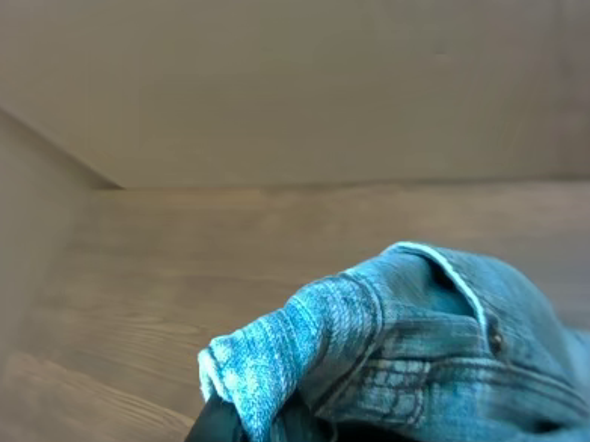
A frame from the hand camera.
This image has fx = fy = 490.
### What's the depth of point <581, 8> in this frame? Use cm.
It's roughly 40.9 centimetres from the lens.

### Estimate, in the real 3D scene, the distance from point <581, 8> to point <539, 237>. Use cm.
Estimated: 25.1 centimetres.

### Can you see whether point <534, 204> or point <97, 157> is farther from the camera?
It would be point <97, 157>.

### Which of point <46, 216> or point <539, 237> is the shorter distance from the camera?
Point <539, 237> is closest.

